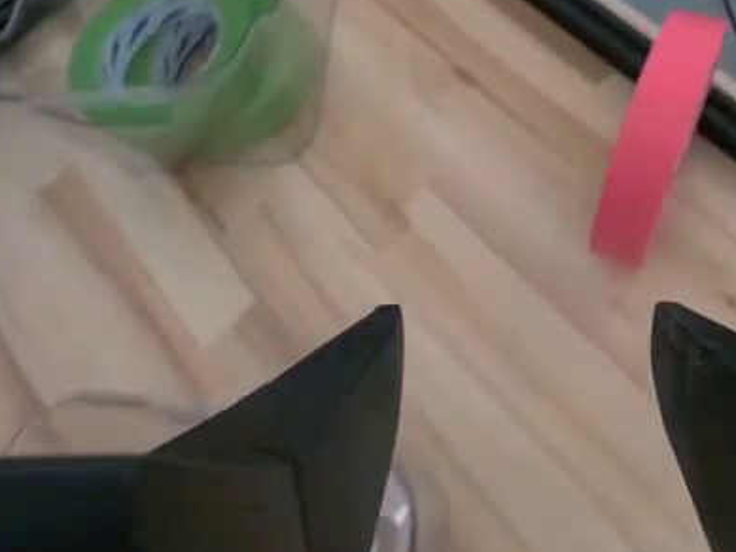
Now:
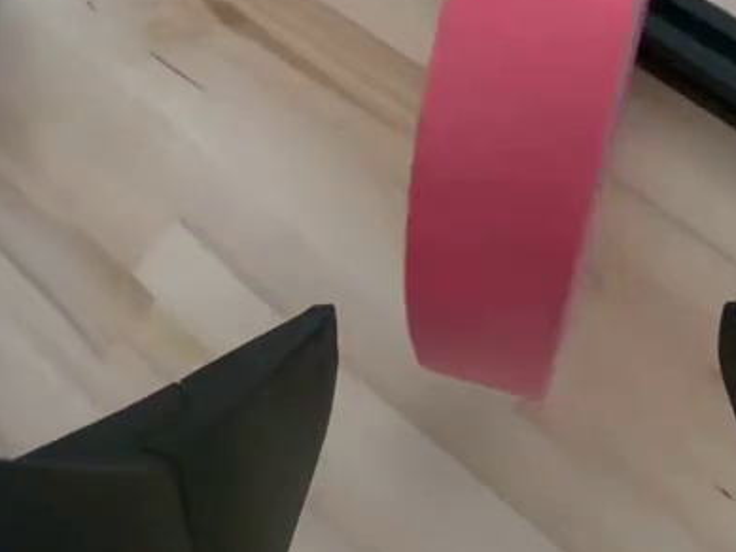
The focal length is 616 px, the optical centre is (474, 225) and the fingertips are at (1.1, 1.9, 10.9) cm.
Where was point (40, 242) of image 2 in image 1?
[347, 189]
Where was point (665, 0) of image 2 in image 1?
[719, 102]
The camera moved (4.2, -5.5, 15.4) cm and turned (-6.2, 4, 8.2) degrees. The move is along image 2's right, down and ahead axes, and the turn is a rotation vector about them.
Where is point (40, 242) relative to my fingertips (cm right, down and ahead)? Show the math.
Same point in image 1: (347, 189)
Lens distortion: small
Without the rotation = (347, 189) rotated by (6.2, -4, -8.2) degrees = (291, 143)
Parallax in x = 291 − 40 = 251 px
Pixels from centre = 291 − 474 = -183 px
Depth = (focal length × move right − pixels from centre × move ahead) ÷ parallax = (616 × 4.2 − (-183) × 15.4) ÷ 251 = (2587.2 − (-2818.2)) ÷ 251 = 5405.4 ÷ 251 = 21.5 cm
Right of the camera ≈ -15.3 cm
Down from the camera ≈ 0.6 cm
From the fingertips = (right, down, depth) − fingertips = (-15.3, 0.6, 21.5) − (1.1, 1.9, 10.9) = (-16.4, -1.3, 10.6) cm
Between the fingers? no
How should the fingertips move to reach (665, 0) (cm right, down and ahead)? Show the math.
Same point in image 1: (719, 102)
Lens distortion: small, but there's too little parallax to triangulate reliably
Estimated depth ≈ 18.5 cm
Right of the camera = (x − centre x) × depth ÷ focal length = (665 − 474) × 18.5 ÷ 616 = 5.7 cm
Down from the camera = (y − centre y) × depth ÷ focal length = (0 − 225) × 18.5 ÷ 616 = -6.8 cm
From the fingertips = (right, down, depth) − fingertips = (5.7, -6.8, 18.5) − (1.1, 1.9, 10.9) = (4.6, -8.7, 7.6) cm
Between the fingers? no
